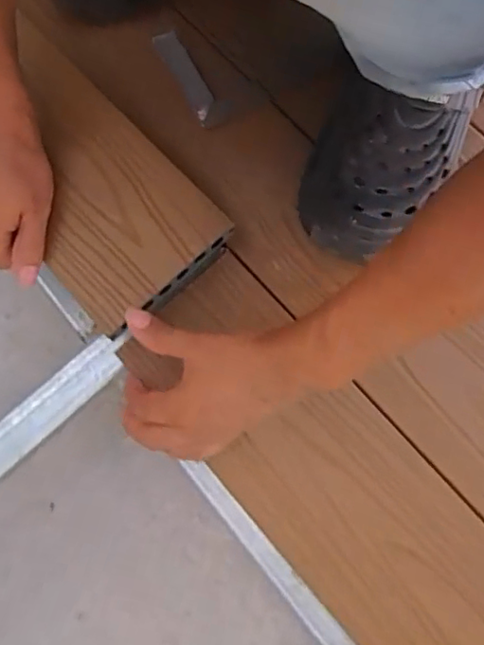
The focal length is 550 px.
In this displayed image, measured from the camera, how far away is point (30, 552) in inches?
25.23

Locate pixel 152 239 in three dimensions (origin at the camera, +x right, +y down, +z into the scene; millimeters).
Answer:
(-76, -75, 472)

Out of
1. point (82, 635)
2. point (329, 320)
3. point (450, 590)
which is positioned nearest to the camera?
point (329, 320)

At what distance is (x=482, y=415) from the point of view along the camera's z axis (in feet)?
1.693

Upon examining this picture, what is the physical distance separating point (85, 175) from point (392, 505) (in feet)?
1.262

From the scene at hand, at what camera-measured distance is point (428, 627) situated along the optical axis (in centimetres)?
49.6

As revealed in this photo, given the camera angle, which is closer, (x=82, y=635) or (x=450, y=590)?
(x=450, y=590)

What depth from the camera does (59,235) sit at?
46.7cm

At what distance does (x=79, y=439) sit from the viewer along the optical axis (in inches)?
25.37

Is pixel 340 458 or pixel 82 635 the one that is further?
pixel 82 635

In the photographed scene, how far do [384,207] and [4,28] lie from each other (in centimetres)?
35.2

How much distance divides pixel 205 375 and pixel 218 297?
4.33 inches

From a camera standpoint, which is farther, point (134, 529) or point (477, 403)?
point (134, 529)

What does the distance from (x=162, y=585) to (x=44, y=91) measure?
0.507 meters

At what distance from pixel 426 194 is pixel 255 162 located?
0.173 m

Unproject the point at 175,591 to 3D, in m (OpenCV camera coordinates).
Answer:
(-0.066, 0.262, 0.638)

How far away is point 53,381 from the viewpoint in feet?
1.764

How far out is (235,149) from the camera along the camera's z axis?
21.44 inches

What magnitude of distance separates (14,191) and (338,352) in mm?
283

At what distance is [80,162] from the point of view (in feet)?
1.560

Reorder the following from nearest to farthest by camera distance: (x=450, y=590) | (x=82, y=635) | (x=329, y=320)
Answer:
1. (x=329, y=320)
2. (x=450, y=590)
3. (x=82, y=635)

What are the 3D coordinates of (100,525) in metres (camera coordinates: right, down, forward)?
(-0.147, 0.202, 0.645)

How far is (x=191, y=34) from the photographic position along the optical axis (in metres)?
0.536
